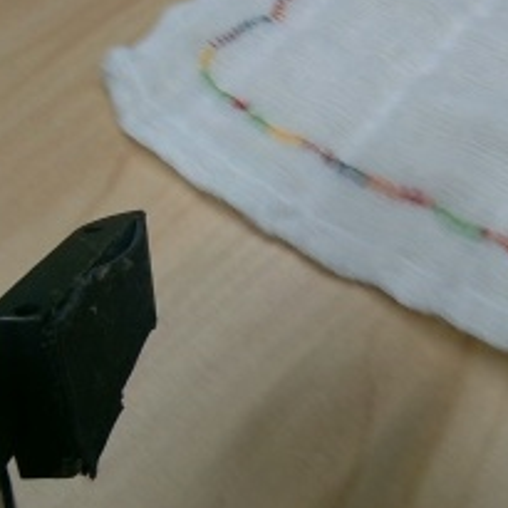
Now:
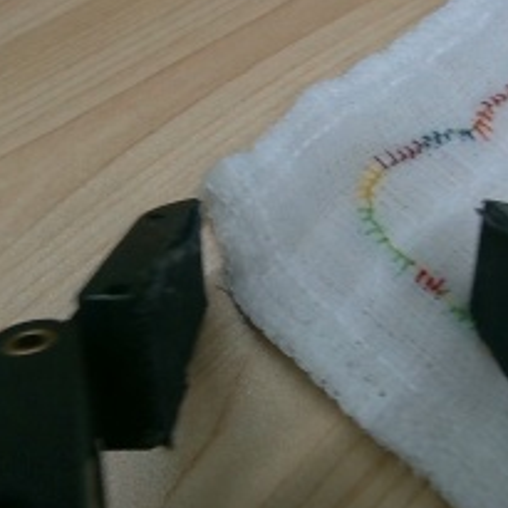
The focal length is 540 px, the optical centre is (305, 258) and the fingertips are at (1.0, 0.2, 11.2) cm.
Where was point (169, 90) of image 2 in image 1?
[80, 21]
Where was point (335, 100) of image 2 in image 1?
[185, 13]
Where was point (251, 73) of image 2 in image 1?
[131, 5]
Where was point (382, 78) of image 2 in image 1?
out of view
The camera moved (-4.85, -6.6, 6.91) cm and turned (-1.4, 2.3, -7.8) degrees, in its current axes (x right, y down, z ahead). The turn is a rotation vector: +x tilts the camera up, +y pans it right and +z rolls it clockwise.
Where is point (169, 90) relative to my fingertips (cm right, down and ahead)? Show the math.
Match in image 1: (80, 21)
Lens distortion: small
Without the rotation = (80, 21) rotated by (1.4, -2.3, 7.8) degrees = (88, -30)
Parallax in y = -30 - 90 = -120 px
Pixels from centre = -30 - 258 = -288 px
Depth = (focal length * move down - pixels from centre * move ahead) / parallax = (540 * (-6.6) - (-288) * 6.91) / (-120) = (-3564 - (-1990.08)) / (-120) = -1573.92 / (-120) = 13.1 cm
Right of the camera = (x - centre x) * depth / focal length = (169 - 305) * 13.1 / 540 = -3.3 cm
Down from the camera = (y - centre y) * depth / focal length = (90 - 258) * 13.1 / 540 = -4.1 cm
Offset = (right, down, depth) - fingertips = (-3.3, -4.1, 13.1) - (1.0, 0.2, 11.2) = (-4.3, -4.3, 1.9) cm
Would closing now pinch that exact spot? no
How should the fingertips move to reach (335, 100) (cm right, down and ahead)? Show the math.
Match in image 1: (185, 13)
Lens distortion: small
Without the rotation = (185, 13) rotated by (1.4, -2.3, 7.8) degrees = (197, -21)
Parallax in x = 197 - 335 = -138 px
Pixels from centre = 197 - 305 = -108 px
Depth = (focal length * move right - pixels from centre * move ahead) / parallax = (540 * (-4.85) - (-108) * 6.91) / (-138) = (-2619 - (-746.28)) / (-138) = -1872.72 / (-138) = 13.6 cm
Right of the camera = (x - centre x) * depth / focal length = (335 - 305) * 13.6 / 540 = 0.8 cm
Down from the camera = (y - centre y) * depth / focal length = (100 - 258) * 13.6 / 540 = -4.0 cm
Offset = (right, down, depth) - fingertips = (0.8, -4.0, 13.6) - (1.0, 0.2, 11.2) = (-0.2, -4.2, 2.4) cm
Would closing now pinch that exact spot? no
